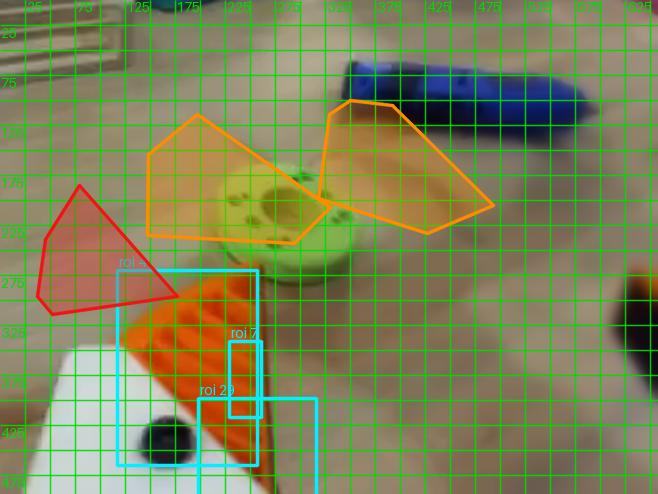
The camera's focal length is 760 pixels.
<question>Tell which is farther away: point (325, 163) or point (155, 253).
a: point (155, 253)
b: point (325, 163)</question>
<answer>b</answer>
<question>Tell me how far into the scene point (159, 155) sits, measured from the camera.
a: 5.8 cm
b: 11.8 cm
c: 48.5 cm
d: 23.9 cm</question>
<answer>c</answer>
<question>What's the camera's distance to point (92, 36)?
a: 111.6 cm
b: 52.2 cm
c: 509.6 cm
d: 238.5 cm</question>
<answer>b</answer>
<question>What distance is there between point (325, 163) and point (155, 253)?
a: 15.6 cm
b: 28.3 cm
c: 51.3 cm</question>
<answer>a</answer>
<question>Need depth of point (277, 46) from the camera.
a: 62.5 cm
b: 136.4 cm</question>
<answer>a</answer>
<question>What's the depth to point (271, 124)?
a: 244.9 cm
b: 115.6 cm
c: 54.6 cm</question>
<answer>c</answer>
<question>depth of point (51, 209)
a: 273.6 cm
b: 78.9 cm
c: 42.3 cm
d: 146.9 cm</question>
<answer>c</answer>
